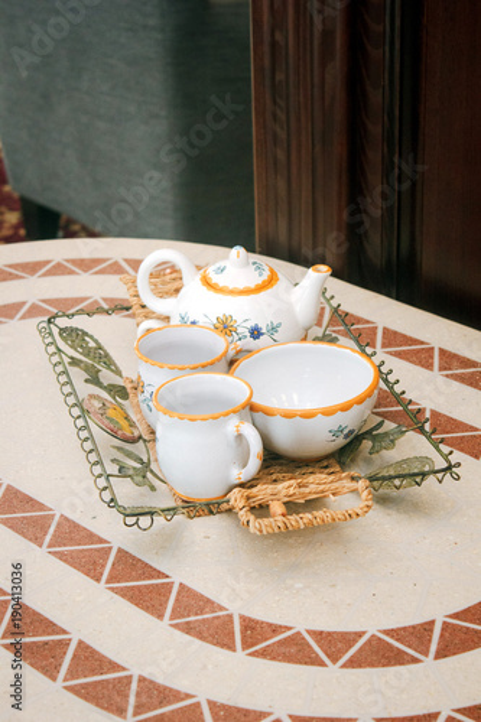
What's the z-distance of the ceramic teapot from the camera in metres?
About 1.41 m from the camera.
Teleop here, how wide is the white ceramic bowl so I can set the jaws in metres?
Just about 0.15 m.
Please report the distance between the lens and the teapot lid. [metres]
About 1.43 m from the camera.
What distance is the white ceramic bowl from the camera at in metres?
About 1.39 m from the camera.
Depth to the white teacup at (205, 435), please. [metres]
1.23 m, roughly.
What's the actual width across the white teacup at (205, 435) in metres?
About 0.12 m across.
